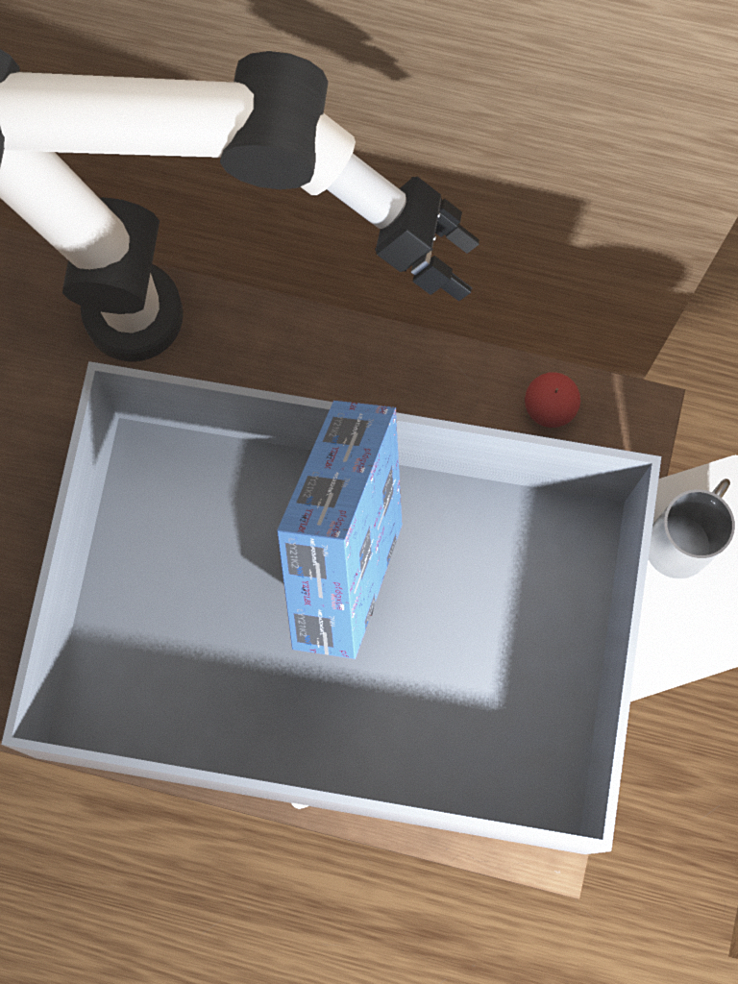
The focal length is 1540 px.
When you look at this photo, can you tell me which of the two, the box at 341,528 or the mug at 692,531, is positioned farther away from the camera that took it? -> mug
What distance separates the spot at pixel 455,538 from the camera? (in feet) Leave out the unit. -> 5.7
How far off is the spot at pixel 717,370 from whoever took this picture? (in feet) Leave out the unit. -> 8.1
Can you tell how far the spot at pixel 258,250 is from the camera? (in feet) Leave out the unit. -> 7.3
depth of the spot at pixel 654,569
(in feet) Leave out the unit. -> 5.7
